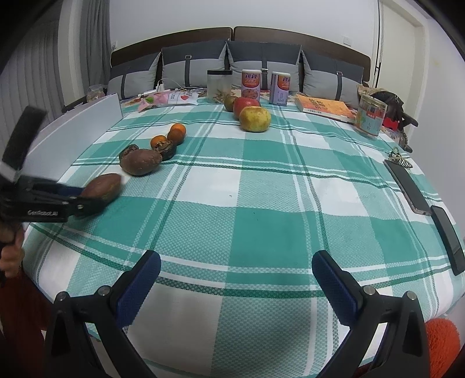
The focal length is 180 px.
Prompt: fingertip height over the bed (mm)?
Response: 30 mm.

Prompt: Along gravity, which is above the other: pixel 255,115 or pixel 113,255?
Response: Pixel 255,115.

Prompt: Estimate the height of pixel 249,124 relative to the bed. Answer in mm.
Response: 19 mm.

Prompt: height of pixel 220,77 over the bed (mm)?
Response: 91 mm.

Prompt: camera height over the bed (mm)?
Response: 147 mm.

